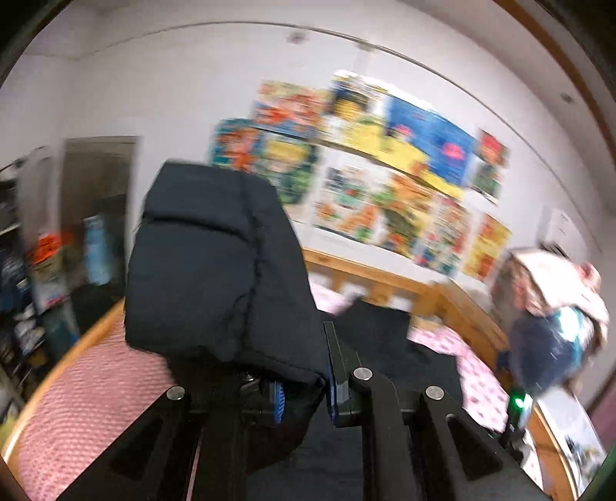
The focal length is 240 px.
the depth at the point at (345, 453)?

It's about 25 cm away.

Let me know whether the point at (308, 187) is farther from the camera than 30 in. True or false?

True

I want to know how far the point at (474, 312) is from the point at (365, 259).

Somewhere around 57 cm.

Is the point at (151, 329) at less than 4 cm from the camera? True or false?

False

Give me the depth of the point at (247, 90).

82 cm, roughly.

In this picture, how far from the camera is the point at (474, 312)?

That's 81 cm.

